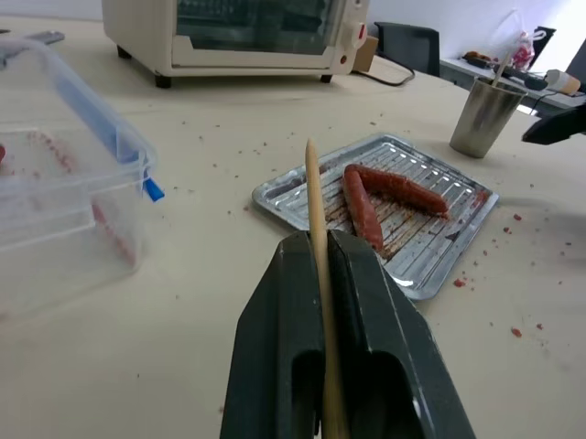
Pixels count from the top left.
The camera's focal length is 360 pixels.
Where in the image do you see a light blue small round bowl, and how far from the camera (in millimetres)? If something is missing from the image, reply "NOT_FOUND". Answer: NOT_FOUND
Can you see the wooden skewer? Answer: Yes
